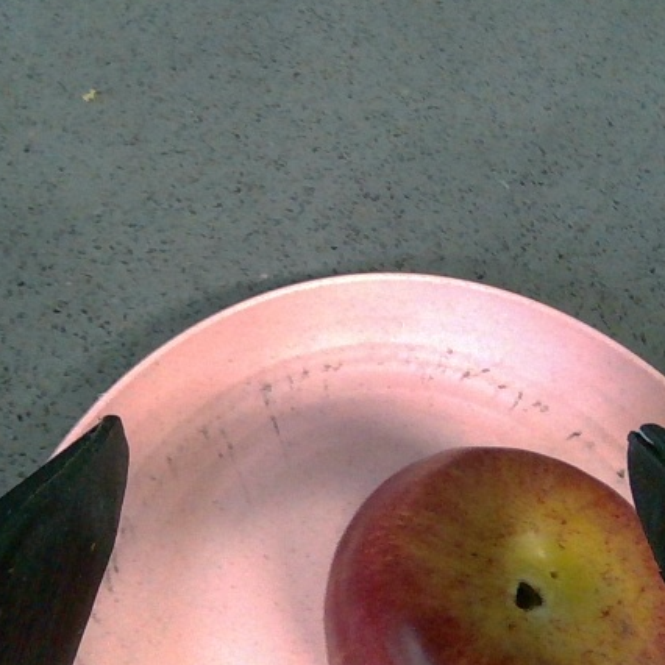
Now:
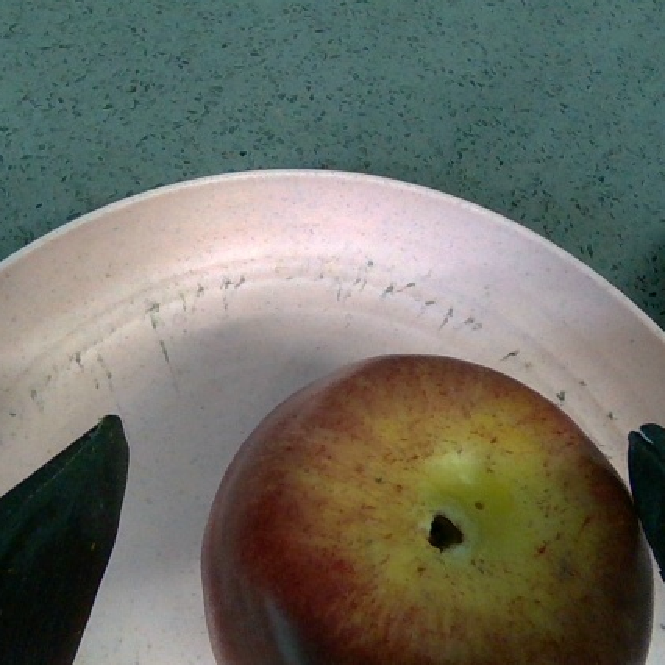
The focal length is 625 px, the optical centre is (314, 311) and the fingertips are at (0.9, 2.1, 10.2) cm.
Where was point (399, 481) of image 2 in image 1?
[490, 555]
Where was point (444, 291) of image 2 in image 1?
[514, 376]
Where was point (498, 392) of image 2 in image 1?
[565, 482]
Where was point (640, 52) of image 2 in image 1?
out of view
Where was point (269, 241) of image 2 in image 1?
[364, 331]
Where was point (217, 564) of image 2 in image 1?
[344, 617]
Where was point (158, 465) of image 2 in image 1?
[273, 526]
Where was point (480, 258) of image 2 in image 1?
[546, 349]
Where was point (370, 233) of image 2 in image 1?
[451, 325]
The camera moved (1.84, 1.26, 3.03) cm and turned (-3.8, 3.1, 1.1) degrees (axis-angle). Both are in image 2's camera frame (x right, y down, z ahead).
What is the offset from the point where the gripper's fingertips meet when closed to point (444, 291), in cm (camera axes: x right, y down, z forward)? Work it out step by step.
Match in image 1: (514, 376)
Lens distortion: small
Corrected for the turn = (514, 376) rotated by (3.8, -3.1, -1.1) degrees = (477, 330)
Disparity in y = 330 - 291 = 39 px
Pixels from centre = 330 - 311 = 19 px
Depth = (focal length × move down - pixels from centre × move ahead) / disparity = (625 × 1.26 - 19 × 3.03) / 39 = (787.5 - 57.57) / 39 = 729.93 / 39 = 18.7 cm
Right of the camera = (x - centre x) × depth / focal length = (444 - 314) × 18.7 / 625 = 3.9 cm
Down from the camera = (y - centre y) × depth / focal length = (291 - 311) × 18.7 / 625 = -0.6 cm
Offset = (right, down, depth) - fingertips = (3.9, -0.6, 18.7) - (0.9, 2.1, 10.2) = (3.0, -2.7, 8.5) cm
Is that point where the fingertips would close? no
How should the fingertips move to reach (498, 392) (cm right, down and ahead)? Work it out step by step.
Match in image 1: (565, 482)
Lens distortion: small
Corrected for the turn = (565, 482) rotated by (3.8, -3.1, -1.1) degrees = (526, 431)
Disparity in y = 431 - 392 = 39 px
Pixels from centre = 431 - 311 = 120 px
Depth = (focal length × move down - pixels from centre × move ahead) / disparity = (625 × 1.26 - 120 × 3.03) / 39 = (787.5 - 363.6) / 39 = 423.9 / 39 = 10.9 cm
Right of the camera = (x - centre x) × depth / focal length = (498 - 314) × 10.9 / 625 = 3.2 cm
Down from the camera = (y - centre y) × depth / focal length = (392 - 311) × 10.9 / 625 = 1.4 cm
Offset = (right, down, depth) - fingertips = (3.2, 1.4, 10.9) - (0.9, 2.1, 10.2) = (2.3, -0.7, 0.7) cm
Is that point where the fingertips would close? maybe
